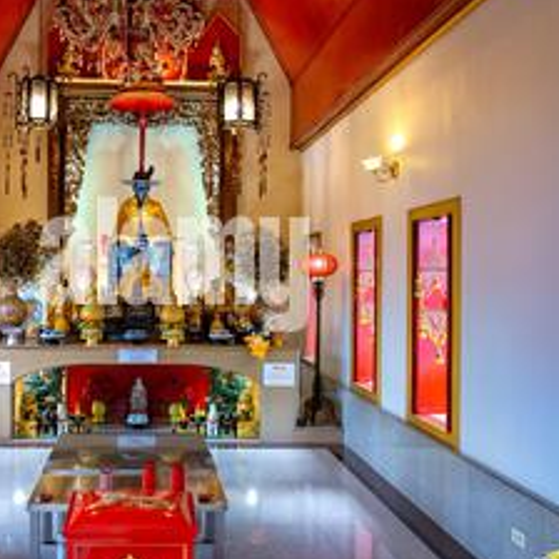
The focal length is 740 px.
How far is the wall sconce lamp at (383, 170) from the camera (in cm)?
652.3
